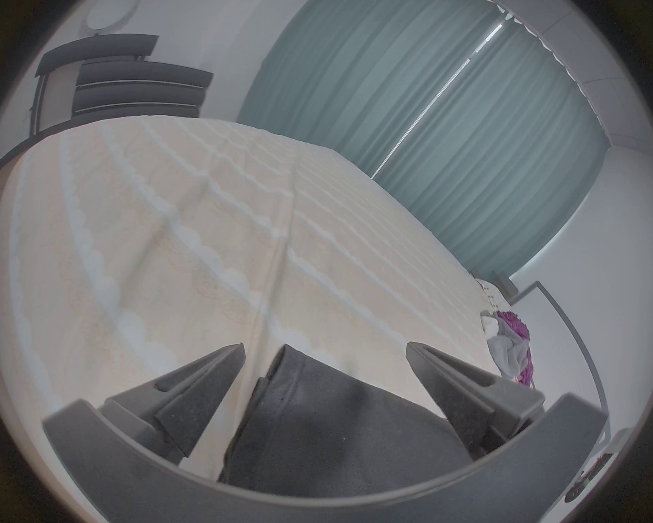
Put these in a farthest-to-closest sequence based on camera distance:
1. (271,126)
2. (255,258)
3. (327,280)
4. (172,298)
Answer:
(271,126) → (327,280) → (255,258) → (172,298)

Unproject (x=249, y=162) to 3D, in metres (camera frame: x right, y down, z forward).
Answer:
(-0.137, -0.178, 0.278)

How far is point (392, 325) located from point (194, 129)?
49.4 centimetres

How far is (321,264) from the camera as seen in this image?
20.3cm

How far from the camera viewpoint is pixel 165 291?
91 mm

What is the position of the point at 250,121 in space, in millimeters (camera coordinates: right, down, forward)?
(-819, -1520, 1520)

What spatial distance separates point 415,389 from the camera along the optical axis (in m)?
0.152

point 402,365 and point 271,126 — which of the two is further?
point 271,126

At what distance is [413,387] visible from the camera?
153mm

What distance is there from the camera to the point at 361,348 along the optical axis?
6.07 inches

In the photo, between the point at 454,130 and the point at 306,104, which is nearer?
the point at 454,130

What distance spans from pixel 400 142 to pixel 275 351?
159.1 centimetres

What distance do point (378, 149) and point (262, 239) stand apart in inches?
58.48

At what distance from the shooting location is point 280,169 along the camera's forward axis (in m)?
0.322

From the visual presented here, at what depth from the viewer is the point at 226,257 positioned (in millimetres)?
137

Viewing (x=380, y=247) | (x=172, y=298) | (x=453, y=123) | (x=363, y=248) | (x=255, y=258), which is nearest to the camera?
(x=172, y=298)

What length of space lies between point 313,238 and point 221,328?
15.4 cm

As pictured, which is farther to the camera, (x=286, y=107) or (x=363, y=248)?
(x=286, y=107)

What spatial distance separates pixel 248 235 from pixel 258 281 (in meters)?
0.054

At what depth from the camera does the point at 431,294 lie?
13.53 inches

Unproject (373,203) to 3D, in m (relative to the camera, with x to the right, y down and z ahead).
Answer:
(0.161, -0.196, 0.574)

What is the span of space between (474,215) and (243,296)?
1.769m

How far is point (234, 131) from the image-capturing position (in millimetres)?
347
